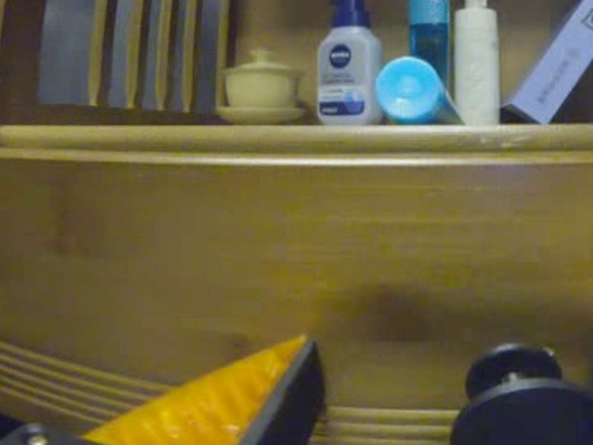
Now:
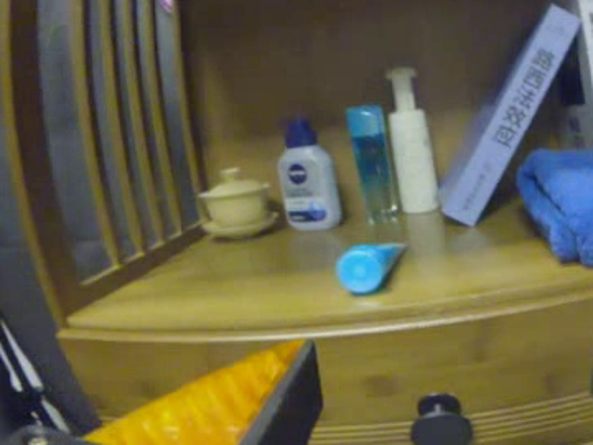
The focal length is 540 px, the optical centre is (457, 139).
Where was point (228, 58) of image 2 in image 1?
out of view
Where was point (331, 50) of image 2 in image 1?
out of view
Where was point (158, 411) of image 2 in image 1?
on the gripper
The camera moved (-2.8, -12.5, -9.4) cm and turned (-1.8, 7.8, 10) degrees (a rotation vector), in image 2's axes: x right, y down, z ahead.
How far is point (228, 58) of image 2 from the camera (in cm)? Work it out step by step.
Match in image 1: out of view, so can't triangulate
Depth by eye ≈ 64.8 cm
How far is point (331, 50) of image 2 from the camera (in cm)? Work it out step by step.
Match in image 1: out of view, so can't triangulate
Depth by eye ≈ 66.1 cm
